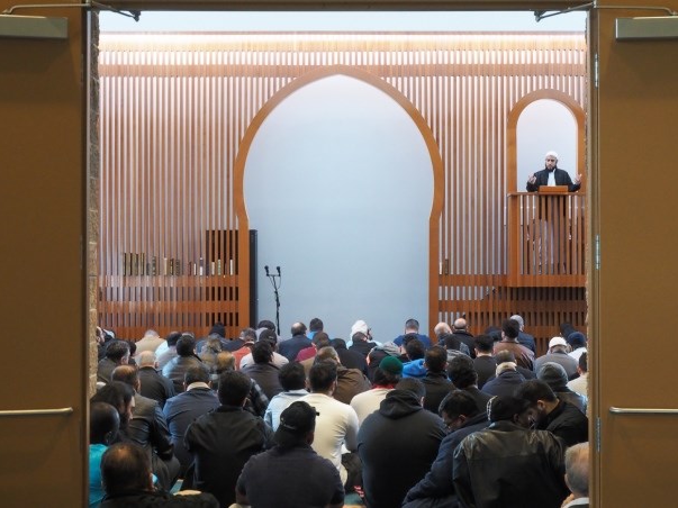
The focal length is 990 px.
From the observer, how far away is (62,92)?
353 cm

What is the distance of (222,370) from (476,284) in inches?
240

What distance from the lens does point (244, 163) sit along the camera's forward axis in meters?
12.4

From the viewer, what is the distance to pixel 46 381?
352 cm

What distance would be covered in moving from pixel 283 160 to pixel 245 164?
1084mm

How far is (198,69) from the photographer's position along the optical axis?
1252 centimetres

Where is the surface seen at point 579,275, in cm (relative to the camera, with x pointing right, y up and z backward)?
(286, -26, -1173)

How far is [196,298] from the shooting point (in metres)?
12.3

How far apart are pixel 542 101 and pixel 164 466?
10.3 m

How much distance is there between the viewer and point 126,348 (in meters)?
7.06

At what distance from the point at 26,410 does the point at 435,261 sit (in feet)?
29.8

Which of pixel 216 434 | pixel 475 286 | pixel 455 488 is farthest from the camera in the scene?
pixel 475 286

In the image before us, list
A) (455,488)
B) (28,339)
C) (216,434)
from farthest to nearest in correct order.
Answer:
1. (216,434)
2. (455,488)
3. (28,339)

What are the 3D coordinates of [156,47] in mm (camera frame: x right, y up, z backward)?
(-2298, 2603, -12475)

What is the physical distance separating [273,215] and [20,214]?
10927 millimetres

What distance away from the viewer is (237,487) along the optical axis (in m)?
4.20

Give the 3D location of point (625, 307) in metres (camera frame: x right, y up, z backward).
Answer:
(1.02, -0.19, -3.52)

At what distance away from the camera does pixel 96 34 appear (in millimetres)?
3786

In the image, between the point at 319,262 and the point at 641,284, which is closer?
the point at 641,284

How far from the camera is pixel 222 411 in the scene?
16.5ft

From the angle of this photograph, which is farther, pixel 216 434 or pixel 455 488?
pixel 216 434

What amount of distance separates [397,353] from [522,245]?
13.3 ft

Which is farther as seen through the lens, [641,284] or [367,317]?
[367,317]
